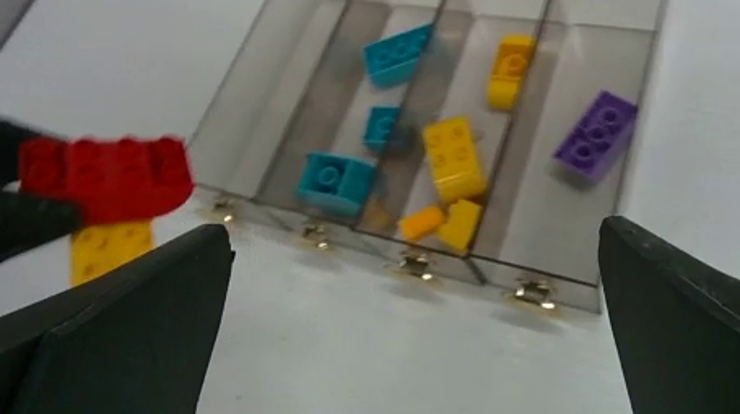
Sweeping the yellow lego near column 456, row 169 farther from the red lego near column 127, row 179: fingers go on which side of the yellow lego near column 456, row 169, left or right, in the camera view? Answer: Left
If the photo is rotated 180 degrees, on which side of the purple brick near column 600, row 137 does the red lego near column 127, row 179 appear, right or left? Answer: Right
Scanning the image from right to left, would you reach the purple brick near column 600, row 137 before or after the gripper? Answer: Before
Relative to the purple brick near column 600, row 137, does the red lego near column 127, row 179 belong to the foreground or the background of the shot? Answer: The foreground
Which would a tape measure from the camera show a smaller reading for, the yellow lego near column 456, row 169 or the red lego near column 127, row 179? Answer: The red lego
